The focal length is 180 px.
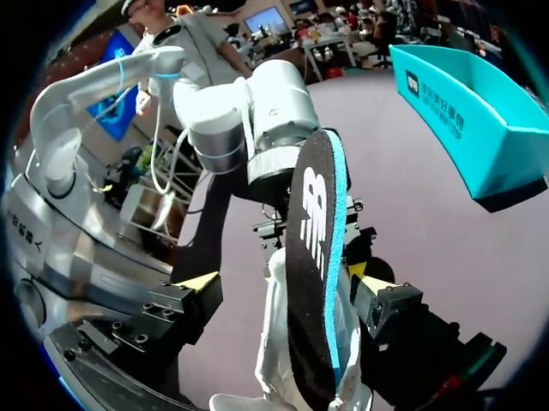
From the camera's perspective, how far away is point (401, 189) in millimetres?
232

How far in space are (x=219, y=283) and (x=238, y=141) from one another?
0.838 ft

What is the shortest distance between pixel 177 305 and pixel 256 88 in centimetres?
28.5

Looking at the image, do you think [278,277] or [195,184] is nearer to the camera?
[278,277]

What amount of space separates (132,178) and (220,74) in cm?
161.6

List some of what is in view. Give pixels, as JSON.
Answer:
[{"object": "teal shoebox", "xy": [480, 128]}]

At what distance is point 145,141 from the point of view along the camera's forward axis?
193.5 centimetres

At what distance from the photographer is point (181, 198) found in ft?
5.752

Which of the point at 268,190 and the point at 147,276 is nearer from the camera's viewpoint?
the point at 268,190

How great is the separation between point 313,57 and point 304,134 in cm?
232.8

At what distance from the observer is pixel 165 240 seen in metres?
1.671

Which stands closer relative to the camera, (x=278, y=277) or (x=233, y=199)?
(x=278, y=277)

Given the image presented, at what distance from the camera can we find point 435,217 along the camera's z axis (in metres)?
0.187

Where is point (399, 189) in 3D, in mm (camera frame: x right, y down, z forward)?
(170, -32, 234)

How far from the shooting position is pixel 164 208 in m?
1.442

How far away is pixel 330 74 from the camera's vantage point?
1.601 meters

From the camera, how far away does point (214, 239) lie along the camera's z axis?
14.24 inches

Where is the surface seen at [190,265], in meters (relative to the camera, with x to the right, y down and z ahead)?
(-0.221, 0.125, 0.359)
